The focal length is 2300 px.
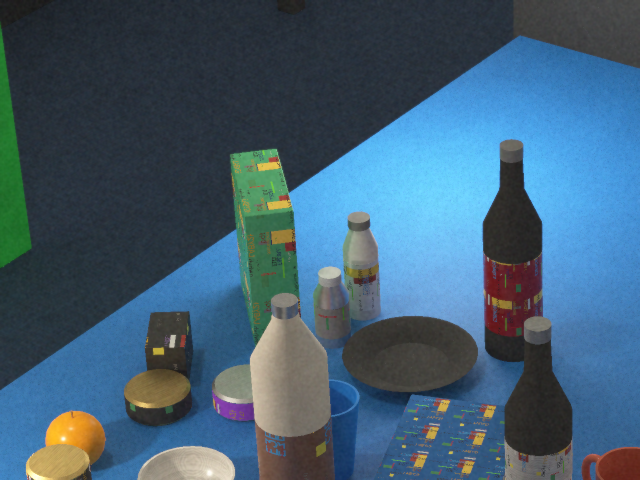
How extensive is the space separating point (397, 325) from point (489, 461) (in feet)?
1.107

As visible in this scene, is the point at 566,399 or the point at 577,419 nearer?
the point at 566,399

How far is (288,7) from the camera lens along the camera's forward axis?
5770 millimetres

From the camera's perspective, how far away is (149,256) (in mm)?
4812

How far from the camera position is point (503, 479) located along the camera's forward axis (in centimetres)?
274.3

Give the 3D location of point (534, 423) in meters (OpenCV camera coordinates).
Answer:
(0.237, 0.203, 2.539)

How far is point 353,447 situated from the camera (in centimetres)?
277.0

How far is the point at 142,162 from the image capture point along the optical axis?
203.21 inches

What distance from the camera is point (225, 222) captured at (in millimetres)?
4915

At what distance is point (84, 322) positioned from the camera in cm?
460.7

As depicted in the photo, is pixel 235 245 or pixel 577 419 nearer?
pixel 577 419

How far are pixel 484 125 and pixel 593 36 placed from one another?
29.2 centimetres

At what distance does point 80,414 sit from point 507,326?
562 millimetres

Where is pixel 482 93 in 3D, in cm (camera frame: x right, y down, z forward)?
(25.7, -23.1, 362.8)

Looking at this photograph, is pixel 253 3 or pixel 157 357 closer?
pixel 157 357

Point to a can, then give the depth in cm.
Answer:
(158, 397), 289.6 cm

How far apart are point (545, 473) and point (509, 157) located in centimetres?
46.0

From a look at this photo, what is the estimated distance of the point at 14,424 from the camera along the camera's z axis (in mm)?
2923
